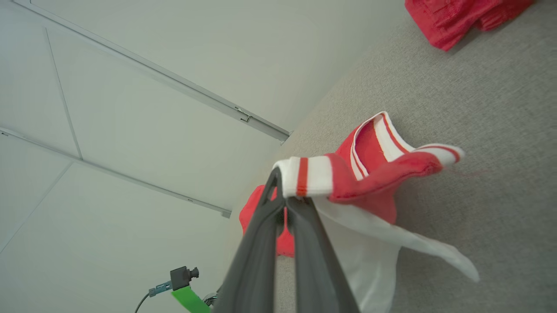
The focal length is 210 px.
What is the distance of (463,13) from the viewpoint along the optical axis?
0.18 meters

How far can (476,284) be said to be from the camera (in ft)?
0.44
